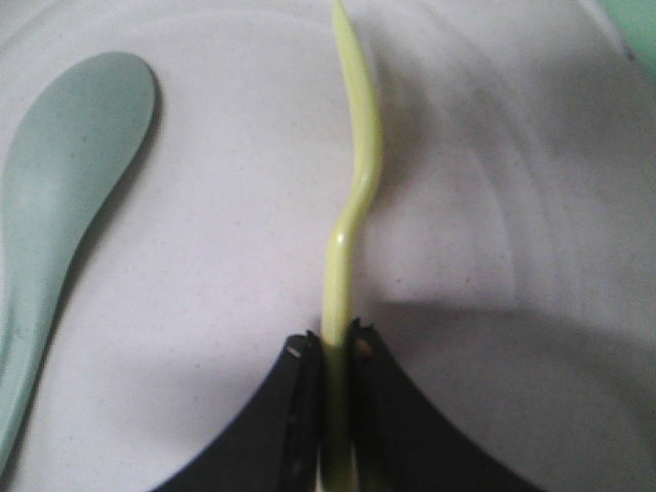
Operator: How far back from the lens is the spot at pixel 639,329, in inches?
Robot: 4.8 inches.
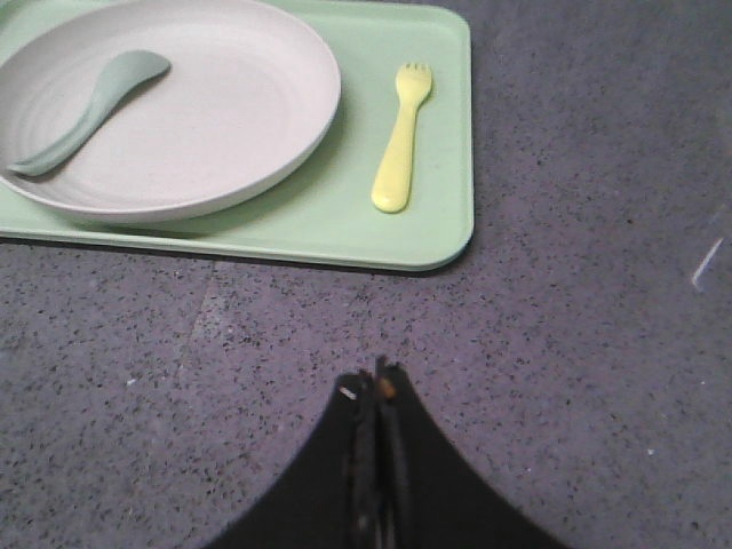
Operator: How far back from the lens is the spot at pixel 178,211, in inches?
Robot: 11.5 inches.
